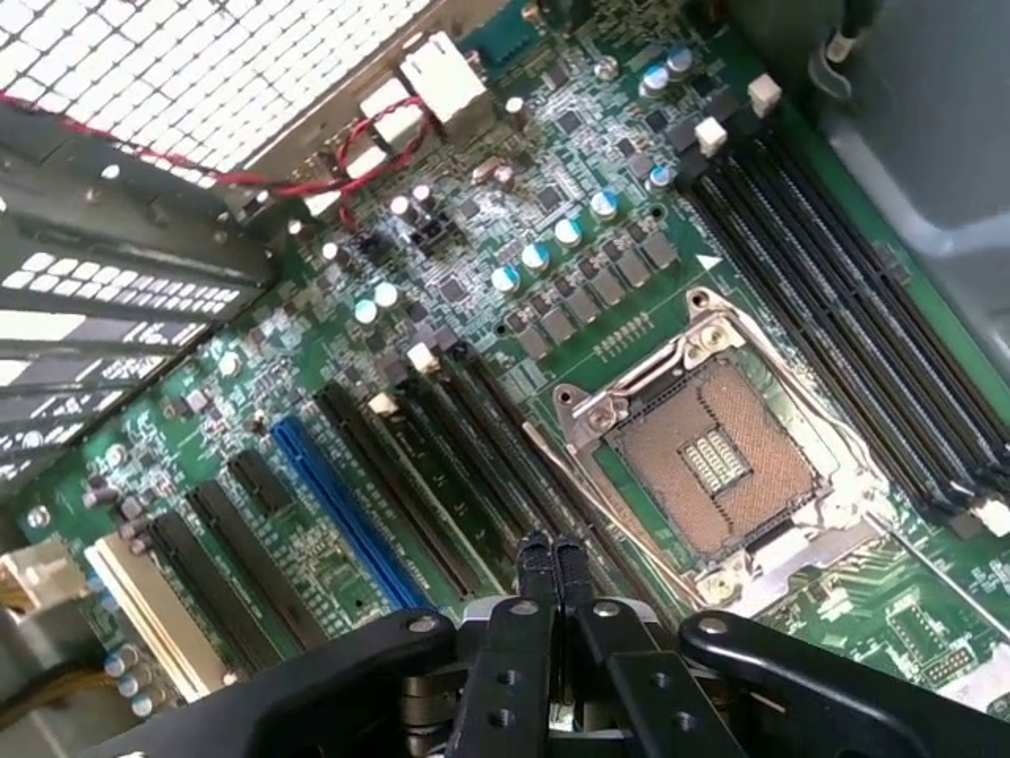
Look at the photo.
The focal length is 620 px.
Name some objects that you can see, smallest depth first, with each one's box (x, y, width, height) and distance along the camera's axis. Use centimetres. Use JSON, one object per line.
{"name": "cylindrical capacitor", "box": [666, 44, 28, 37], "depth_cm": 20.1}
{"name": "cylindrical capacitor", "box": [639, 65, 32, 33], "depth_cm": 20.2}
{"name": "cylindrical capacitor", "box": [649, 164, 23, 27], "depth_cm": 20.3}
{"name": "cylindrical capacitor", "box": [505, 96, 24, 35], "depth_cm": 20.3}
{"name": "cylindrical capacitor", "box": [590, 190, 27, 31], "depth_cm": 20.5}
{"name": "cylindrical capacitor", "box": [554, 218, 28, 30], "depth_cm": 20.6}
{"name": "cylindrical capacitor", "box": [521, 243, 28, 30], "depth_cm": 20.8}
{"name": "cylindrical capacitor", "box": [412, 185, 24, 28], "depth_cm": 20.8}
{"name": "cylindrical capacitor", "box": [390, 196, 28, 30], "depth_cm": 20.9}
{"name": "cylindrical capacitor", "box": [491, 265, 30, 29], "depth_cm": 20.9}
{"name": "cylindrical capacitor", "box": [374, 281, 25, 27], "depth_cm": 21.4}
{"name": "black memory slot", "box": [314, 384, 167, 213], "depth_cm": 21.5}
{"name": "cylindrical capacitor", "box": [354, 298, 25, 27], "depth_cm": 21.5}
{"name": "green computer motherboard", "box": [21, 3, 989, 686], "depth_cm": 21.6}
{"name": "blue expansion slot", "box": [270, 417, 161, 193], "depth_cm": 21.8}
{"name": "black expansion slot", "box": [227, 448, 67, 70], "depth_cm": 22.1}
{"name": "black memory slot", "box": [186, 480, 142, 169], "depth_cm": 22.3}
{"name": "black memory slot", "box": [147, 512, 134, 162], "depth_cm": 22.4}
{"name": "cylindrical capacitor", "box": [82, 486, 40, 22], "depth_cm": 23.2}
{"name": "cylindrical capacitor", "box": [104, 644, 36, 35], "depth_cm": 23.2}

